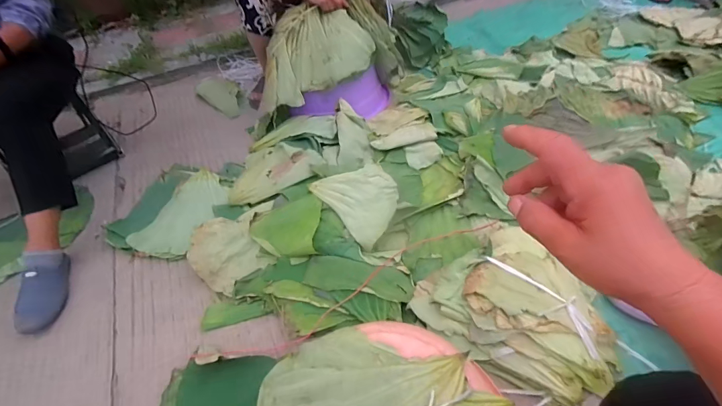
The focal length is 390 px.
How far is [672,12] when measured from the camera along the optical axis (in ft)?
6.46

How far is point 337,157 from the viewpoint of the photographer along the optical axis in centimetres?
121.0

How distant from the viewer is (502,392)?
770 mm

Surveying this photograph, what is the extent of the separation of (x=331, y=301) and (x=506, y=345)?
403mm

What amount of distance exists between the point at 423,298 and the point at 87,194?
1.19 m

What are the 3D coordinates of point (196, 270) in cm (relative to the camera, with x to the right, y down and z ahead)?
(-43.8, 17.9, 102.6)

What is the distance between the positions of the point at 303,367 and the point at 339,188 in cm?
54.2

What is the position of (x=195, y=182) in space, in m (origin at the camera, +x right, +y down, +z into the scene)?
(-0.546, -0.068, 1.272)

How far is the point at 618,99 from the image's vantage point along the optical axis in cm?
123.5

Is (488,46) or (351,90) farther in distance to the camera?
(488,46)

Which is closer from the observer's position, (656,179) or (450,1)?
(656,179)

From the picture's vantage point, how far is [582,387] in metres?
0.75

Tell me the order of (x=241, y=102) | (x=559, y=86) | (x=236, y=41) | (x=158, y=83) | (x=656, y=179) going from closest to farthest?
(x=656, y=179), (x=559, y=86), (x=241, y=102), (x=158, y=83), (x=236, y=41)

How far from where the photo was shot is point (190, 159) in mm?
1495

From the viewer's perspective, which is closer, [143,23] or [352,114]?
[352,114]

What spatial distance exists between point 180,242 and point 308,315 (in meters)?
0.49

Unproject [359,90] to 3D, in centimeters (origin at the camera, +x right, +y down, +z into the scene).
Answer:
(-0.4, -44.8, 153.6)

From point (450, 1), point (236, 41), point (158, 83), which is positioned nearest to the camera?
point (158, 83)

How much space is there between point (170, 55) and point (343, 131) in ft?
4.32

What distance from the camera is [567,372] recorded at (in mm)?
762

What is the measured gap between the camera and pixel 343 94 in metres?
1.52

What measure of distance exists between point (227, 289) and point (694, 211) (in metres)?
1.30

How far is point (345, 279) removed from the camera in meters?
0.97
